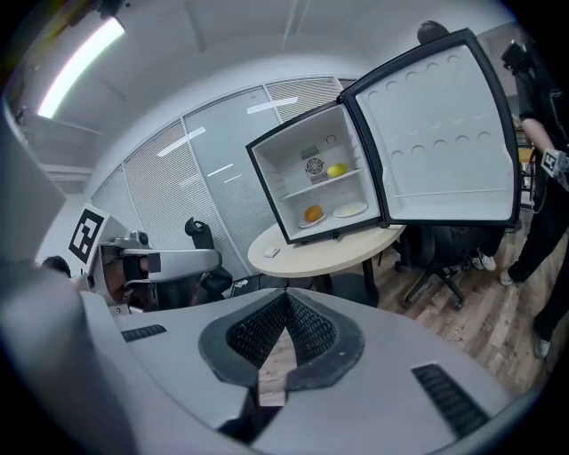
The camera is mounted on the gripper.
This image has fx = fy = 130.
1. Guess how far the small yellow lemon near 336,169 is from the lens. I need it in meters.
0.47 m.
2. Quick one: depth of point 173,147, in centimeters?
119 cm.
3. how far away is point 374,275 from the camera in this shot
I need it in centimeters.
101 cm.
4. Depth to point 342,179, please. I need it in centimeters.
59 cm.
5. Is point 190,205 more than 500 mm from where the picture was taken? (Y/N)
Y.
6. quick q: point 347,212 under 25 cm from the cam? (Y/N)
N.
